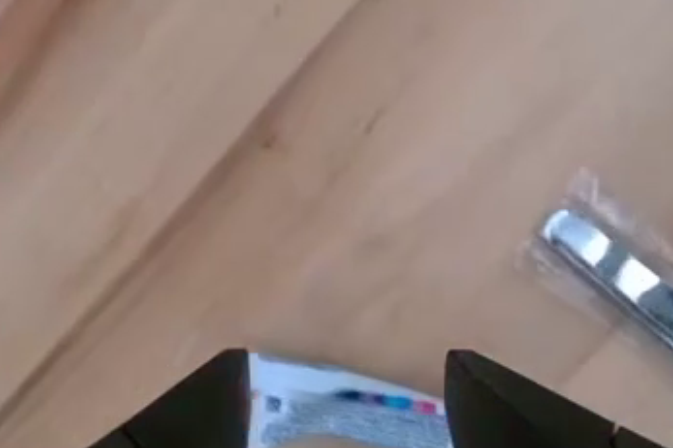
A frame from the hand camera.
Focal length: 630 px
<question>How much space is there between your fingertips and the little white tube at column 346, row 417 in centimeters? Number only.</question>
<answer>9.4</answer>
